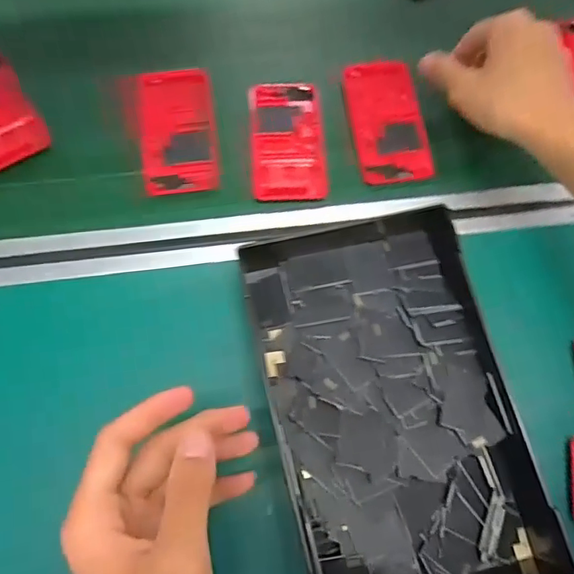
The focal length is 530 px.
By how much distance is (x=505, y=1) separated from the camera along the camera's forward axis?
21.60 inches

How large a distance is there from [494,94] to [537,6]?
238 mm

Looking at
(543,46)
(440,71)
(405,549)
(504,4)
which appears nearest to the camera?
(405,549)

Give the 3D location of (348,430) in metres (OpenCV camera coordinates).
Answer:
(0.042, 0.097, 0.353)

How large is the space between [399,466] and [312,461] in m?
0.058

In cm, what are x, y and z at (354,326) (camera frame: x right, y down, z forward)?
(4.9, 2.9, 38.4)

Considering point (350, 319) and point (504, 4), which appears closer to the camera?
point (350, 319)

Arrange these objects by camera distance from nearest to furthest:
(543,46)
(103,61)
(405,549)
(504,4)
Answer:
(405,549) → (543,46) → (504,4) → (103,61)

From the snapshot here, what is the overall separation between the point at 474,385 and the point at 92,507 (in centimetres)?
25.5

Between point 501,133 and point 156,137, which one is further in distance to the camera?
point 156,137

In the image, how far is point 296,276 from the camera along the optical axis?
1.330ft

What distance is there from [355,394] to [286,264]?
0.114m

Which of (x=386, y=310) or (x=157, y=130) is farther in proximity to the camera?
(x=157, y=130)

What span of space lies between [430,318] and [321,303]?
80mm

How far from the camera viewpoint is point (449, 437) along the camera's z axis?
1.166ft

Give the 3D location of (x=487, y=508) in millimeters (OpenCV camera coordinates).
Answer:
(133, 148, 350)

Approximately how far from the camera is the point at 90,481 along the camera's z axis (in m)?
0.259

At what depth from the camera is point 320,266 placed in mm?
410

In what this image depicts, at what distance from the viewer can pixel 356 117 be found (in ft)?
1.558

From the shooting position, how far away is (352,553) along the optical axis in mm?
334

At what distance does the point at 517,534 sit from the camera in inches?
14.28

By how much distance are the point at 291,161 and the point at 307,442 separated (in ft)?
0.788

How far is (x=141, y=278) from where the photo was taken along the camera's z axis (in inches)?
27.28
